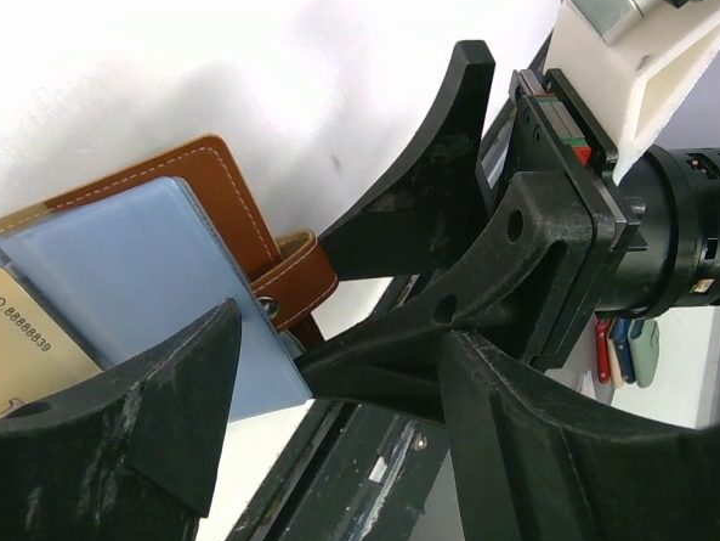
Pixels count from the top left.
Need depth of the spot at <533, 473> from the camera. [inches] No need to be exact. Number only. 3
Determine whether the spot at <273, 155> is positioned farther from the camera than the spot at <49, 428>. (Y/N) Y
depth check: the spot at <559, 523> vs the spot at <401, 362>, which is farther spot at <401, 362>
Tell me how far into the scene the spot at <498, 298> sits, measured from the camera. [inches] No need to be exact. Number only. 5
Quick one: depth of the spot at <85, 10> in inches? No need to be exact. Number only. 6
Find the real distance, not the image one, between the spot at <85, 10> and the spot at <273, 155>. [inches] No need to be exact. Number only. 4
